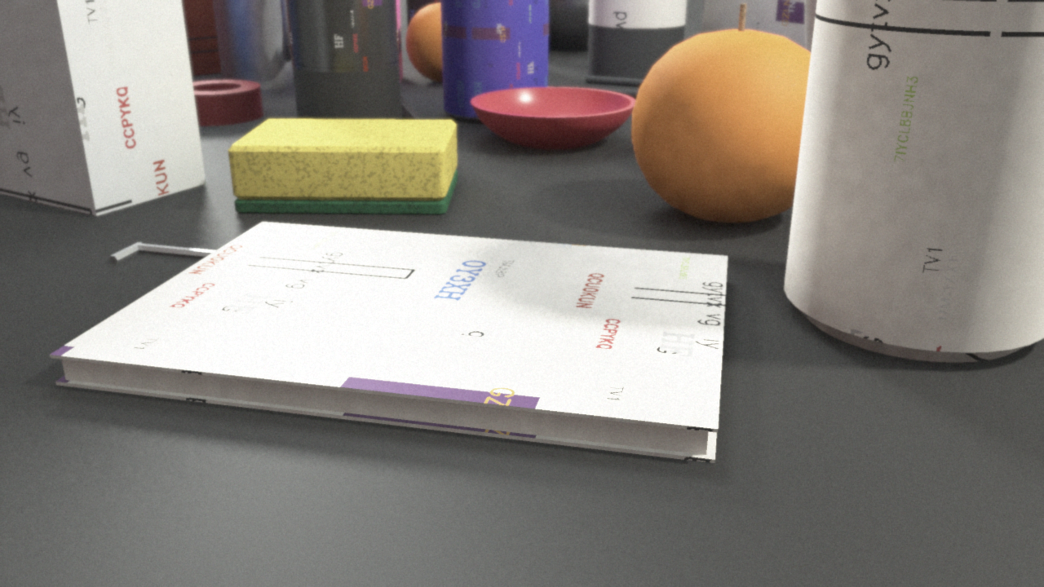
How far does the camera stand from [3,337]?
0.275m

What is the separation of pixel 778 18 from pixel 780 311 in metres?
0.455

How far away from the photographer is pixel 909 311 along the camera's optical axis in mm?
250

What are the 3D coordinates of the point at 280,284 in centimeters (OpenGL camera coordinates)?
(-7.7, 0.3, -29.0)

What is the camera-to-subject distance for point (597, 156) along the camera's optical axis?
1.594 feet

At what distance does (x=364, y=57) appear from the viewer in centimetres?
49.4

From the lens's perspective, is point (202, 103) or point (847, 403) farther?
point (202, 103)

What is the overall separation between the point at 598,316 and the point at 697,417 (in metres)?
0.061

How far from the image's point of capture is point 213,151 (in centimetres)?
49.6

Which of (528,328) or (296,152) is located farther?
(296,152)

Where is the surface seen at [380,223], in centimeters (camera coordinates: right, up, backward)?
(-5.8, 2.9, -37.8)

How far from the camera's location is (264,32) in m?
0.662

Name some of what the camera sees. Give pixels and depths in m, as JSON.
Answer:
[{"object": "book", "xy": [433, 337], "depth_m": 0.253}, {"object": "hex key", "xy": [158, 250], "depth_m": 0.341}]

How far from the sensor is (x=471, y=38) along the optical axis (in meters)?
0.539

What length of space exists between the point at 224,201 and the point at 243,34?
0.304 metres

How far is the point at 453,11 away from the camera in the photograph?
0.540 m

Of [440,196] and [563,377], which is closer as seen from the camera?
[563,377]

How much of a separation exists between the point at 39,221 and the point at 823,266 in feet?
1.021
